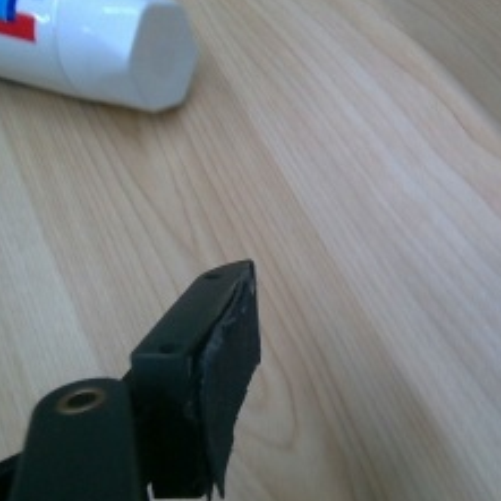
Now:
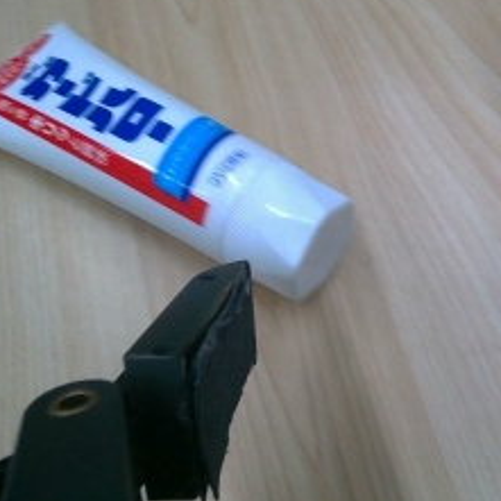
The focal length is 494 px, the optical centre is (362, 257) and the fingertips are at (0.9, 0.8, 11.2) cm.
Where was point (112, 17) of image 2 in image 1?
out of view
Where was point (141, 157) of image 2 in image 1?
out of view
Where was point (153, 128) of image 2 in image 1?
out of view
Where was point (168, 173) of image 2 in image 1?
out of view
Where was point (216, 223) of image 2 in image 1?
[46, 35]
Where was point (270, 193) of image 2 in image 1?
out of view
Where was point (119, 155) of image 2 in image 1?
out of view
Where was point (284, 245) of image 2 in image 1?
[114, 41]
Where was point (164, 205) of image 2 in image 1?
out of view
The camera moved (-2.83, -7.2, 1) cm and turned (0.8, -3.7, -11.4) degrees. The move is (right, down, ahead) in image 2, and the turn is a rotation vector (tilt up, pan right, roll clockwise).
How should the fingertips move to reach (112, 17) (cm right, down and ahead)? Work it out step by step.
Same point in image 1: out of view, so can't triangulate
Depth ≈ 21.8 cm
Right of the camera ≈ -11.2 cm
Down from the camera ≈ -10.7 cm
Offset = (right, down, depth) - fingertips = (-11.2, -10.7, 21.8) - (0.9, 0.8, 11.2) = (-12.1, -11.5, 10.6) cm
Between the fingers? no
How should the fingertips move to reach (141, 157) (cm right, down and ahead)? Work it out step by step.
Same point in image 1: out of view, so can't triangulate
Depth ≈ 15.1 cm
Right of the camera = (x - centre x) * depth / focal length = (141 - 362) * 15.1 / 494 = -6.8 cm
Down from the camera = (y - centre y) * depth / focal length = (157 - 257) * 15.1 / 494 = -3.1 cm
Offset = (right, down, depth) - fingertips = (-6.8, -3.1, 15.1) - (0.9, 0.8, 11.2) = (-7.7, -3.9, 3.9) cm
Between the fingers? no
